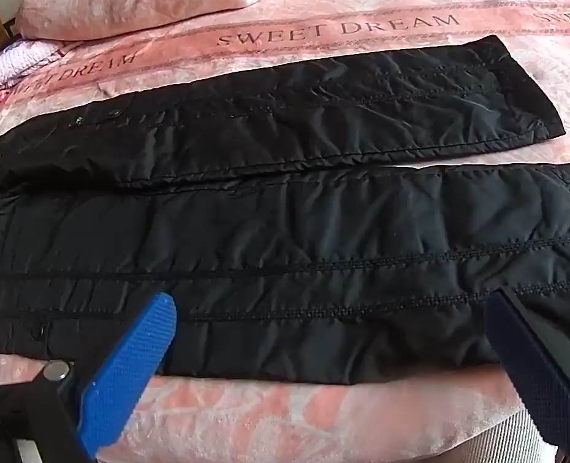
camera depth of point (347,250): 31.2 cm.
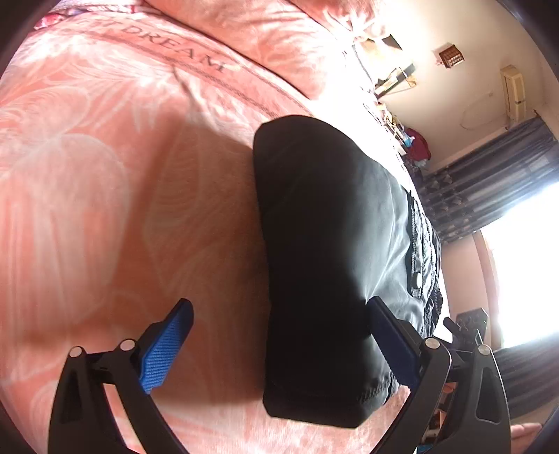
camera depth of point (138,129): 13.8 cm.
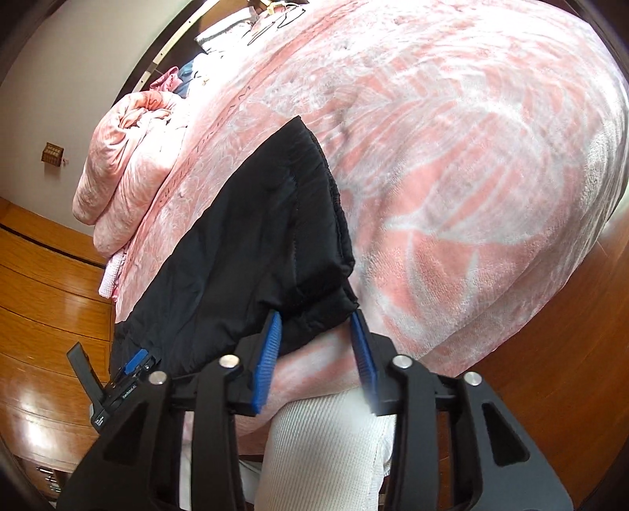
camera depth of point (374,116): 17.8 cm.
